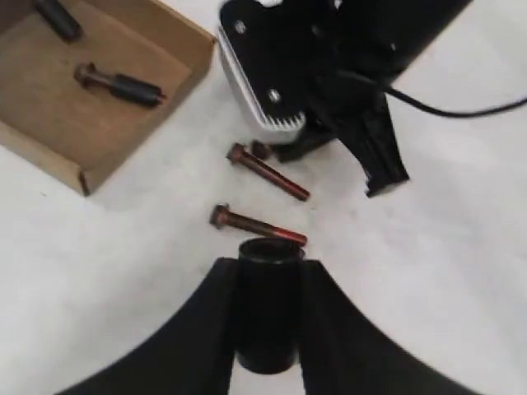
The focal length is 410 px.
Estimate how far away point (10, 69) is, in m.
0.313
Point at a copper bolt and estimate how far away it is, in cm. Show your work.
Location: (236, 155)
Edges: (231, 149), (303, 201)
Apparent size = √((303 − 231)² + (201 − 149)²) = 89 px
Physical size ≈ 7.0 cm
Depth = focal length × physical size ÷ apparent size = 410 × 7.0 ÷ 89 = 32.2 cm
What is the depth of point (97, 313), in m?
0.253
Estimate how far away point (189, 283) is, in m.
0.275
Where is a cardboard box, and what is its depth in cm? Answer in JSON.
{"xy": [77, 132], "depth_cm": 30.3}
